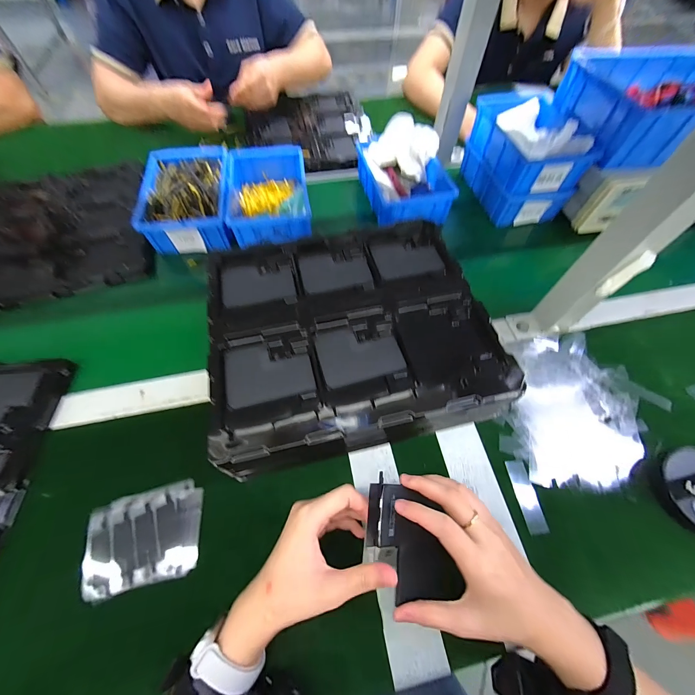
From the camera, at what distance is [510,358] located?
0.337m

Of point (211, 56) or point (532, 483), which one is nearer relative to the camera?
point (532, 483)

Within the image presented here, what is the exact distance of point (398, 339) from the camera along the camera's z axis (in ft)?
1.150

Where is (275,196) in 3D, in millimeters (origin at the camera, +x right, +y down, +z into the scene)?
(-134, -279, 564)

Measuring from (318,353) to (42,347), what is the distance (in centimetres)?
51.8

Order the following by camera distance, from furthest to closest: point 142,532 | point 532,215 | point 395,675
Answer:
point 532,215 > point 142,532 > point 395,675

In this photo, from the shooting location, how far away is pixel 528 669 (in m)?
0.257

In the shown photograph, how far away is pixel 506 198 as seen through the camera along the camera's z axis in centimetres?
53.6

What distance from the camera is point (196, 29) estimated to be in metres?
0.735

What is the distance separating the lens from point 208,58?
769mm

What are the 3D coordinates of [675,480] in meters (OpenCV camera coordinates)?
(0.360, 0.146, 0.335)

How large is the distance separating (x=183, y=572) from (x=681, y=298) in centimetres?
78.7

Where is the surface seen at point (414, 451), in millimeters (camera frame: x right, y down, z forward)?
(81, 126, 368)

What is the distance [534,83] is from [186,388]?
48.41 inches

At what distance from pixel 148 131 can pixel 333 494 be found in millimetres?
1041

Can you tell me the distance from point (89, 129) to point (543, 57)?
48.48 inches

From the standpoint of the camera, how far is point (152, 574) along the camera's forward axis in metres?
0.304

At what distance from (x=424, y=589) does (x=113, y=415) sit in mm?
396

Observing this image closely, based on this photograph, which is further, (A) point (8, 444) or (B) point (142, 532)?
(A) point (8, 444)

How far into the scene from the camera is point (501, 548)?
245 millimetres

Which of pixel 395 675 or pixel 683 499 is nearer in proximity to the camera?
pixel 395 675

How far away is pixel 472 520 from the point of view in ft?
0.815

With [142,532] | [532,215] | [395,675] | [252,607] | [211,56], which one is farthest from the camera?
[211,56]
